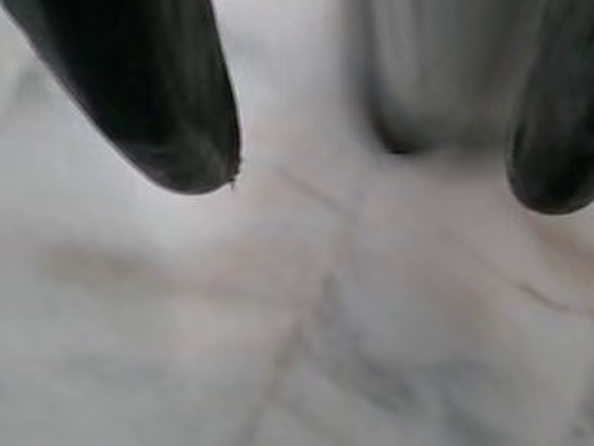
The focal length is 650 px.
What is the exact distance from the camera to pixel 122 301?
58.6 centimetres

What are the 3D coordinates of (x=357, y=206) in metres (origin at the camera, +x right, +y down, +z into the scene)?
(0.056, -0.015, 0.594)

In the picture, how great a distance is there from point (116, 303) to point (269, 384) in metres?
0.152

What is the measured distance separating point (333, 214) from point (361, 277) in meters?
0.062

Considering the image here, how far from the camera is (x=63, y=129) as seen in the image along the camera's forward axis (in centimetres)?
58.9

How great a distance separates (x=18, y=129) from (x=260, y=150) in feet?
0.683

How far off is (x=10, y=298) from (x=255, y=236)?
216mm

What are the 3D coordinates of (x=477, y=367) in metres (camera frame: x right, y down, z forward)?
(0.169, 0.135, 0.595)

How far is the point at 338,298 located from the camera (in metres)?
0.592

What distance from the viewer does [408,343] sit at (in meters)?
0.593

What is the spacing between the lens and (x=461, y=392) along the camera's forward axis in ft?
1.946

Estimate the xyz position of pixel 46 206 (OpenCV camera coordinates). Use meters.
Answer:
(-0.215, -0.014, 0.587)

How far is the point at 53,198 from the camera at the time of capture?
58.7 cm

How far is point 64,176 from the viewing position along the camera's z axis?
588 mm

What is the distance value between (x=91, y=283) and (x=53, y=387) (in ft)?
0.311

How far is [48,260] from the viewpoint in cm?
58.5

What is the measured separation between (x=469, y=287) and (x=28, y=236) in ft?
1.294

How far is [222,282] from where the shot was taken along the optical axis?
0.589m
